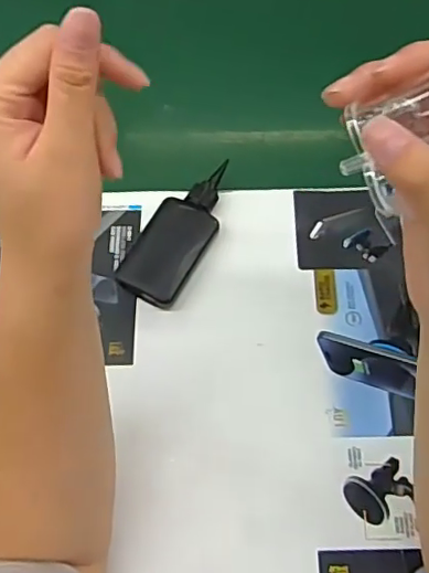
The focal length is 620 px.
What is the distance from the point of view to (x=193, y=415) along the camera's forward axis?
0.50 metres

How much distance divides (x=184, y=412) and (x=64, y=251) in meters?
0.26

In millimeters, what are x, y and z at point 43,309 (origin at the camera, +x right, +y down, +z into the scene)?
(-79, 10, 289)

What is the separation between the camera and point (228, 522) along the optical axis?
47.2 cm

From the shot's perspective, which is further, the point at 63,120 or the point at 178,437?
the point at 178,437

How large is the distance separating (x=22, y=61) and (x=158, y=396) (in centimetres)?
31.4

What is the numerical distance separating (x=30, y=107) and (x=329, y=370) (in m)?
0.32

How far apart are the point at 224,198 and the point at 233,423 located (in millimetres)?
196

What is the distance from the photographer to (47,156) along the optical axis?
0.25 metres

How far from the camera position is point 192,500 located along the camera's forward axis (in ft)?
1.58

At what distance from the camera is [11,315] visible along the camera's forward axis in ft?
0.96

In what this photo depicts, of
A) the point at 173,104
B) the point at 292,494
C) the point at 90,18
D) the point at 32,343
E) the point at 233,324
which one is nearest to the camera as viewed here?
the point at 90,18

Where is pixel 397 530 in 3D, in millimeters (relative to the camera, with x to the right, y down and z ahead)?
(131, 173, 447)

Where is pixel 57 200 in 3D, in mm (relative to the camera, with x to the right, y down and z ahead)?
(-66, -36, 260)

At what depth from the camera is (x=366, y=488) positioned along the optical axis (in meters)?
0.46

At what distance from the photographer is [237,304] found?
522 mm

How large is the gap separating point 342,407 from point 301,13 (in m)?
0.48

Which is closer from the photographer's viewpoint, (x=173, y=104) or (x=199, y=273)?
(x=199, y=273)

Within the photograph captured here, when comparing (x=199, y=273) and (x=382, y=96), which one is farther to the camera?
(x=199, y=273)

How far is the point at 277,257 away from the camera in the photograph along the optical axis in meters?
0.53

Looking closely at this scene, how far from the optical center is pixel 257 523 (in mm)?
467

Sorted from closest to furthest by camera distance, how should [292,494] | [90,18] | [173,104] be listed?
1. [90,18]
2. [292,494]
3. [173,104]

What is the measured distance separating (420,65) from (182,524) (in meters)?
0.38
